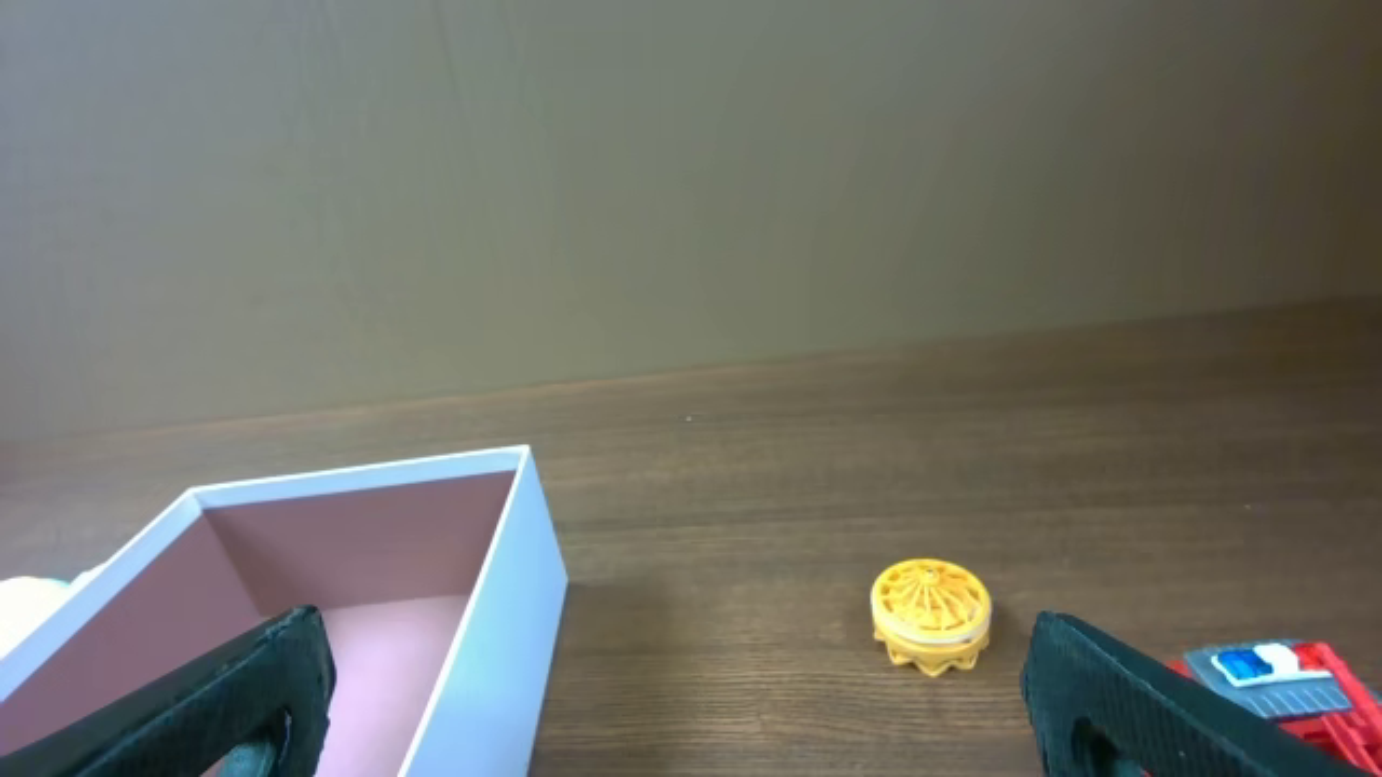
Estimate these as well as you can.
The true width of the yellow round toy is 4.9cm.
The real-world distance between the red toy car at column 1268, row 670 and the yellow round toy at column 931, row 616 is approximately 11.8cm.
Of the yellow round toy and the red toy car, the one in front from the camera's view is the red toy car.
